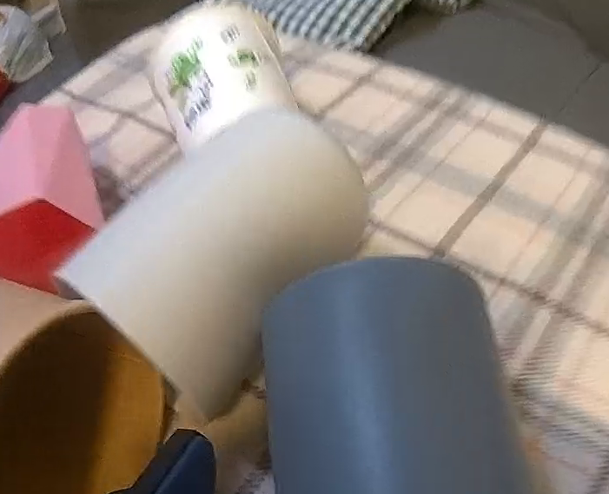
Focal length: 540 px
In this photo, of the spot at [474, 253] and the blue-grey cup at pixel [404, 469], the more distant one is the spot at [474, 253].
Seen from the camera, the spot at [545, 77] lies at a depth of 25.2 in.
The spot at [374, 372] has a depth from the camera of 4.8 in.
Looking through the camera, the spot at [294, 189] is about 6.8 in away.
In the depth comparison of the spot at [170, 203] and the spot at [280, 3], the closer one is the spot at [170, 203].
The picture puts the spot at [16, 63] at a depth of 53.8 in.
